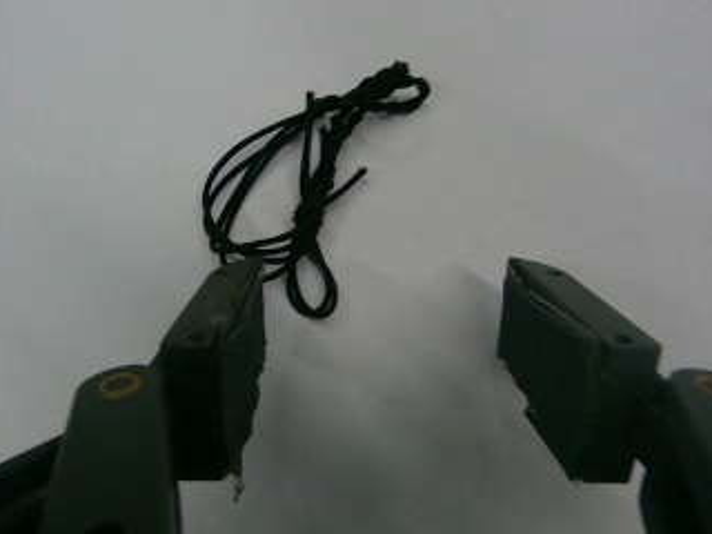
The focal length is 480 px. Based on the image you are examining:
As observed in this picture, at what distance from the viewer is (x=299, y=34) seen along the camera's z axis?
0.13 m

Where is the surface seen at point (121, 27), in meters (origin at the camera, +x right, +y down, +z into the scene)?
(-0.067, -0.068, 0.134)

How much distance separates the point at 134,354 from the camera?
0.400 feet

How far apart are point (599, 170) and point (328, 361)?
83mm

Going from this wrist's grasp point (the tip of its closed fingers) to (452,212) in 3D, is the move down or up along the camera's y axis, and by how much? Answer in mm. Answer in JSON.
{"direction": "up", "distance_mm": 22}

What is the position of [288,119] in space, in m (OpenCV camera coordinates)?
(-0.018, -0.038, 0.125)

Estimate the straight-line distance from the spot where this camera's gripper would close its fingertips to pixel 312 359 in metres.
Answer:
0.02

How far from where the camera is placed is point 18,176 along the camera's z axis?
0.13m

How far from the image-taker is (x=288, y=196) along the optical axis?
125mm

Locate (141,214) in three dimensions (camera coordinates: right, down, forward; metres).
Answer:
(-0.057, -0.014, 0.126)

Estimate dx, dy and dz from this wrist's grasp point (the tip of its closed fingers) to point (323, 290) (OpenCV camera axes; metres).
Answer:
(-0.014, -0.003, 0.009)

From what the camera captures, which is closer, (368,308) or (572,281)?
(572,281)

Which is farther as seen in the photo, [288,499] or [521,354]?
[288,499]

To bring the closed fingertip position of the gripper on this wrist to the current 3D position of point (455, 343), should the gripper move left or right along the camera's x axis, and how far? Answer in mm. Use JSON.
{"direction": "right", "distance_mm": 19}

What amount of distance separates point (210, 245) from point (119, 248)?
2.6cm

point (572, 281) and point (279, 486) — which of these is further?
point (279, 486)

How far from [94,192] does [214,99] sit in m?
0.04

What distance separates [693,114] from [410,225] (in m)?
0.08

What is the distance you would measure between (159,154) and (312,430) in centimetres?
8.3

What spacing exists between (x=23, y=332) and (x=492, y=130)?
13.4 cm

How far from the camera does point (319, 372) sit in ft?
0.39

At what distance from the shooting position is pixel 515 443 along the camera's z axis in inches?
4.55

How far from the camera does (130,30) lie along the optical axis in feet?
0.44

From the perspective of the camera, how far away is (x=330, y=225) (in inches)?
4.87

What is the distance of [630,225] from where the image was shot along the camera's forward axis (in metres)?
0.12
